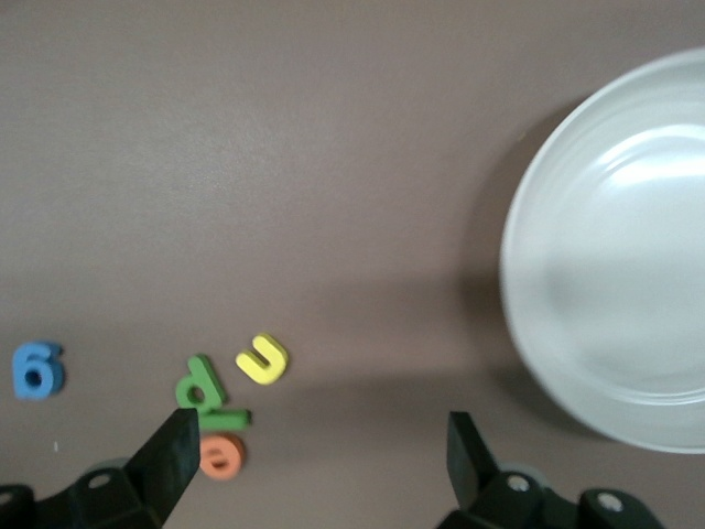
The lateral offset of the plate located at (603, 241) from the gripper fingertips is 5.7in to the right.
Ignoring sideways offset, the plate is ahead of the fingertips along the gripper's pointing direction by 2.8in.
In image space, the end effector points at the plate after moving up.
